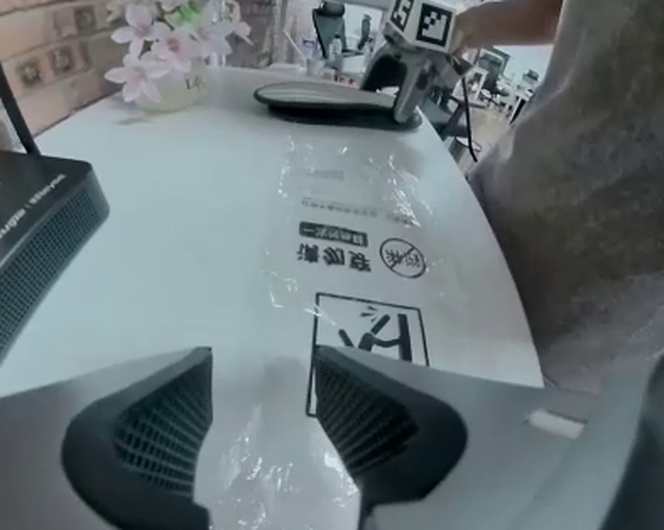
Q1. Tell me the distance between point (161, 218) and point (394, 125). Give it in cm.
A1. 39 centimeters.

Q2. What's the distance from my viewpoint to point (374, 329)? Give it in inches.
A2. 7 inches.

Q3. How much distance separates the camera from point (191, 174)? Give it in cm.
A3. 21 centimeters.

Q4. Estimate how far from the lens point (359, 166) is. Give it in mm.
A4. 281 millimeters.

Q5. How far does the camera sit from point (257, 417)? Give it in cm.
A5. 12 centimeters.

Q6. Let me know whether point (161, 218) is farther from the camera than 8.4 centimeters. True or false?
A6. True.

